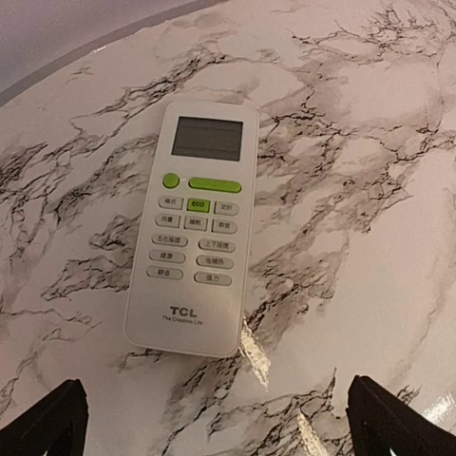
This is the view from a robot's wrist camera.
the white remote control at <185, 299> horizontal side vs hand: left
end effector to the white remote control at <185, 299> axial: 2.3 in
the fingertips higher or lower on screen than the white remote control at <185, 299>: lower
